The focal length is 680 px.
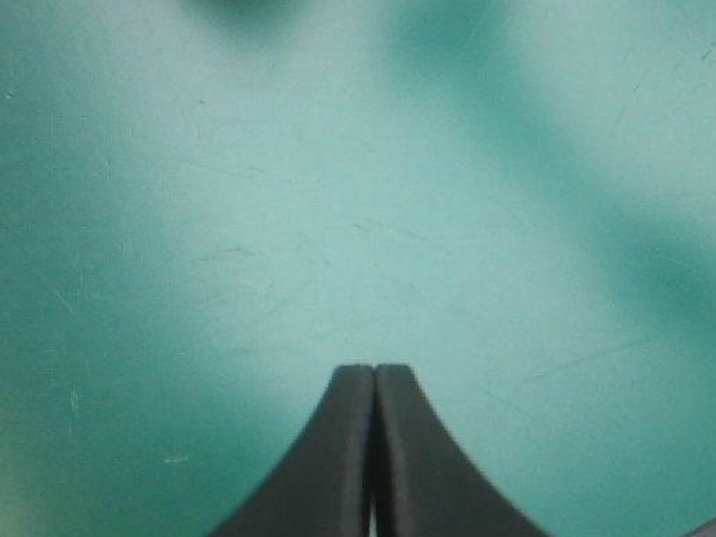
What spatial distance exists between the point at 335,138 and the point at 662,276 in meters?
0.189

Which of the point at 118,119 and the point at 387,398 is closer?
the point at 387,398

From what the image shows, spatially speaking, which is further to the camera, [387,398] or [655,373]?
[655,373]

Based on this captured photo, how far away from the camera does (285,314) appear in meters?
0.329

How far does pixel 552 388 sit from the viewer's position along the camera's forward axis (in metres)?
0.343

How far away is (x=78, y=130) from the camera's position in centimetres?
32.9

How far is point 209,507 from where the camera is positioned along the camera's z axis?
0.309m

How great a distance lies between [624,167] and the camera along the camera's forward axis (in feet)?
1.219

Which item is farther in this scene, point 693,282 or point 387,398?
point 693,282

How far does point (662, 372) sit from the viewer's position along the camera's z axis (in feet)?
1.161

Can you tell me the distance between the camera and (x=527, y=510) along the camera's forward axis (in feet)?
1.083

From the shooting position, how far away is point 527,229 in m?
0.356

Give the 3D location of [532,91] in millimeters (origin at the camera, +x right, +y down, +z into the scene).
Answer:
(96, -97, 370)

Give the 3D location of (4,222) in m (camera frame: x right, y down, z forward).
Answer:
(-0.160, -0.021, 0.316)

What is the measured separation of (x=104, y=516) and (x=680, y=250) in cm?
31.2

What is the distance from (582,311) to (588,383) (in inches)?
1.42

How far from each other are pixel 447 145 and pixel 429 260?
6.3 centimetres

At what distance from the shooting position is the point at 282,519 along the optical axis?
0.241 ft

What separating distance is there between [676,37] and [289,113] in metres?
0.232

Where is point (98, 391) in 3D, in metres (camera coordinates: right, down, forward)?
(-0.114, 0.054, 0.310)

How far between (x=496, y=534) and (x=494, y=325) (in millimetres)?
279
